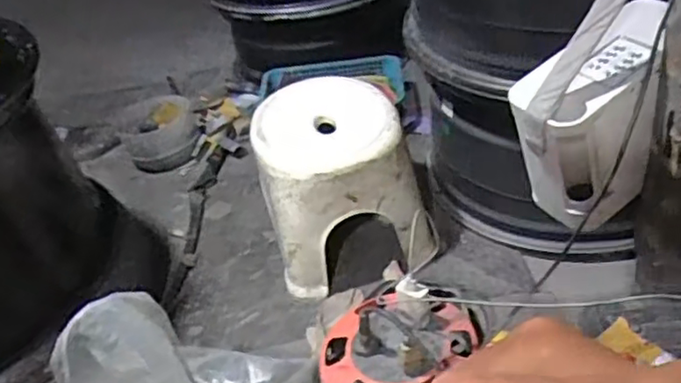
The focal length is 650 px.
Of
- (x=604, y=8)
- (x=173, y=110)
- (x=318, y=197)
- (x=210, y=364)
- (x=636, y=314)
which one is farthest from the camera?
(x=173, y=110)

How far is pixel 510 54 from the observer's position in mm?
832

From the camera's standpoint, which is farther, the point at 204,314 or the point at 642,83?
the point at 204,314

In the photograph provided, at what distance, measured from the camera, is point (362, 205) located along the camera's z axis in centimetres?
94.1

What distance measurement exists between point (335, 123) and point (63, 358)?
47.8 cm

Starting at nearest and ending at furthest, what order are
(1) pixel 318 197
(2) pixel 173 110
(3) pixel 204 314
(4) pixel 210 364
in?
(4) pixel 210 364, (1) pixel 318 197, (3) pixel 204 314, (2) pixel 173 110

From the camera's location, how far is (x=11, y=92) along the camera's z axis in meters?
0.921

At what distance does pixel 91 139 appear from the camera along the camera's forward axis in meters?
1.443

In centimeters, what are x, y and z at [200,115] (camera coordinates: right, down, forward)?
(-27.3, -15.3, 139.8)

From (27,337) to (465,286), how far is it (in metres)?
0.589

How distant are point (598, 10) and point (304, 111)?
534mm

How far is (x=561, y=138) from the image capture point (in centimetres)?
60.3

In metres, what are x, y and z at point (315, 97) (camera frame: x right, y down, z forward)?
(-0.033, -0.145, 1.024)

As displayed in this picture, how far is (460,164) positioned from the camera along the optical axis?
3.347 ft

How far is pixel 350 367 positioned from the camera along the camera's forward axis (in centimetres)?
80.8

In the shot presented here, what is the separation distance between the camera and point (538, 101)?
1.933ft

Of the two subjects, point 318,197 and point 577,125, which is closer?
point 577,125

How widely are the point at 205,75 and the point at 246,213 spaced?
461 millimetres

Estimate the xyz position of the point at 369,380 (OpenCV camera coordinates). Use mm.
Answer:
(37, 233, 797)

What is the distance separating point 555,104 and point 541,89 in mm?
25

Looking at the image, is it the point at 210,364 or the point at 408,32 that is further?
the point at 408,32

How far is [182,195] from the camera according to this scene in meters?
1.243

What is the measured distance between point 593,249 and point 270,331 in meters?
0.515
